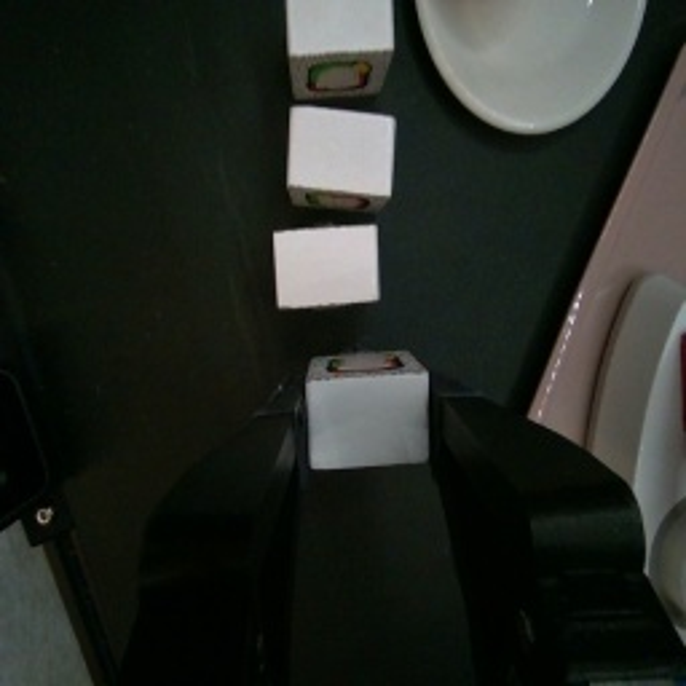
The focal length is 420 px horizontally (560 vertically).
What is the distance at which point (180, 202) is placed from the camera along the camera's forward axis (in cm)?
19.3

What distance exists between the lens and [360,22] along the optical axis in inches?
5.98

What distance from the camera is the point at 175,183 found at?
192 mm

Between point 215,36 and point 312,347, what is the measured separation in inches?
4.50

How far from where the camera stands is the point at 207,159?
0.630 feet

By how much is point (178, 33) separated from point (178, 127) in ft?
0.100

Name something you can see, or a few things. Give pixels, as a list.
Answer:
- white plate [534, 54]

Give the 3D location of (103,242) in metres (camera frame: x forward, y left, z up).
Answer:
(0.192, 0.111, 0.034)

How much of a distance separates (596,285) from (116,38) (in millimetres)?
241

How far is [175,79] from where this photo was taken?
0.617 ft

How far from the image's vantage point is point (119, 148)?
7.44 inches

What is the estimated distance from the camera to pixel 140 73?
18.7 cm

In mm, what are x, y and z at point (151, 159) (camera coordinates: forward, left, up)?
(190, 88, 62)

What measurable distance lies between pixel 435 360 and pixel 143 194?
15.0 cm

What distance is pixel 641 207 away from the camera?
20.7cm
